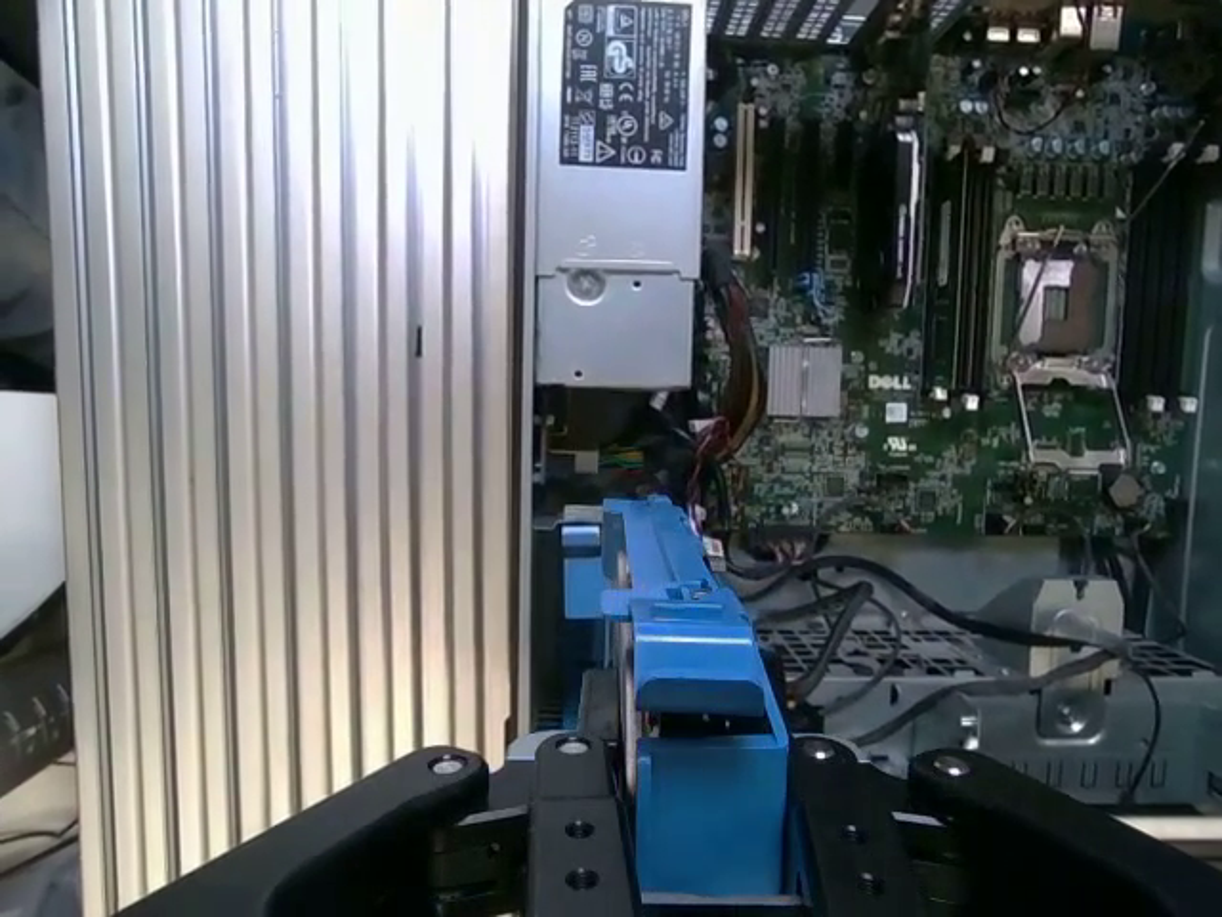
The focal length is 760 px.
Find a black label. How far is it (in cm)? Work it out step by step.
Pixel: (625, 94)
Endpoints: (564, 82), (688, 87)
Apparent span = √((688 − 564)² + (87 − 82)²) = 124 px
Real span ≈ 5.0 cm
Depth = focal length × real span ÷ apparent span = 760 × 5.0 ÷ 124 = 30.6 cm
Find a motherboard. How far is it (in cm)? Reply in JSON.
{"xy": [965, 287], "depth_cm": 45.6}
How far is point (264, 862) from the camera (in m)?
0.085
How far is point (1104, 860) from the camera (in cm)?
8.8
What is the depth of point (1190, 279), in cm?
46.3
